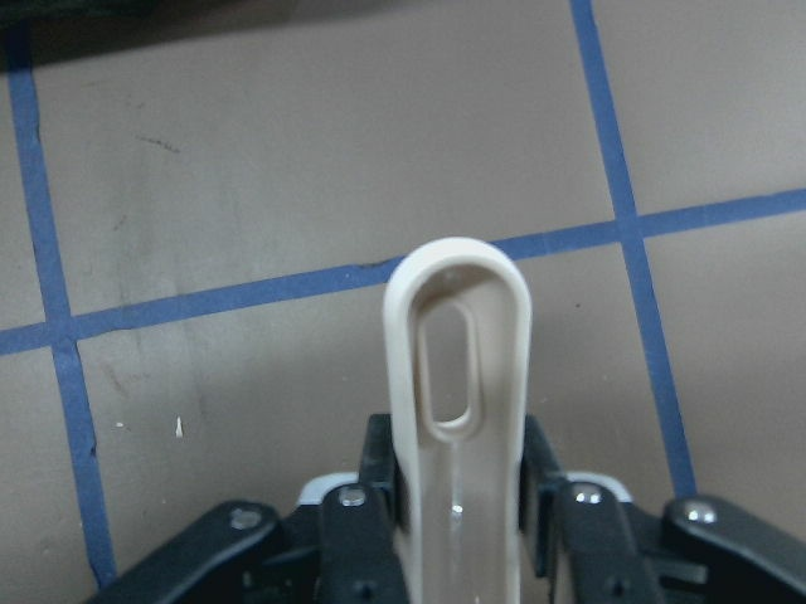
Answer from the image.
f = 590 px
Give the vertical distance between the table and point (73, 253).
About 0.0 centimeters

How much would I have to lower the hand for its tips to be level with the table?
About 8.3 centimeters

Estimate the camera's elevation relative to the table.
About 24.3 centimeters

